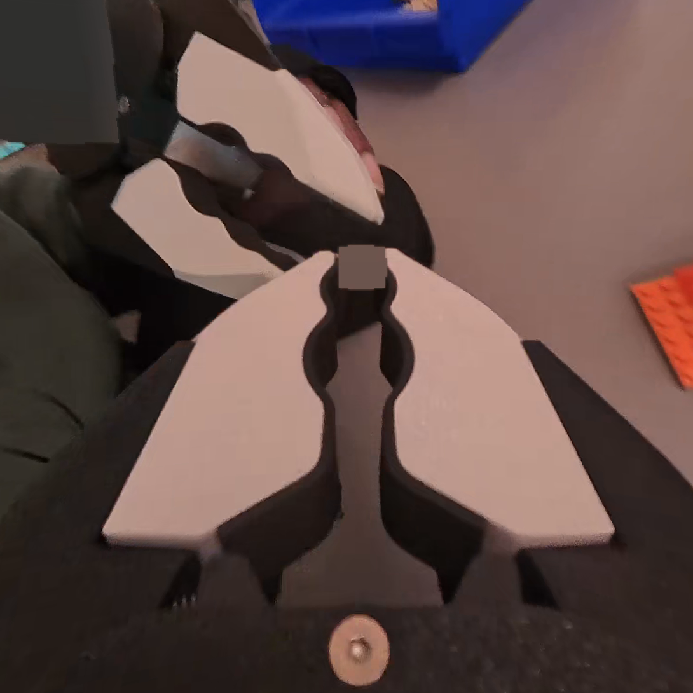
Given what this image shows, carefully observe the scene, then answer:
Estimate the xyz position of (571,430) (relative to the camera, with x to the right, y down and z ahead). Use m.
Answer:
(0.034, 0.012, 0.078)

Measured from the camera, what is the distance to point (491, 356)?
0.300ft

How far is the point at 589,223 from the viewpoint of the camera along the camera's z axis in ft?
0.779

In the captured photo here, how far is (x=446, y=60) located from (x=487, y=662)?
38.5cm

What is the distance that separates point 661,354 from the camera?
19.3 cm

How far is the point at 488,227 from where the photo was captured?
26.2 cm

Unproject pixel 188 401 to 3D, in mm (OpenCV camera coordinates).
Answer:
(-25, 8, 85)

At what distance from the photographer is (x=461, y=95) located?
0.335m

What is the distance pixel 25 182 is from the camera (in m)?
0.327

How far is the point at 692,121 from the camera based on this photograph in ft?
0.802

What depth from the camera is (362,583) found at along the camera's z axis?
197 mm
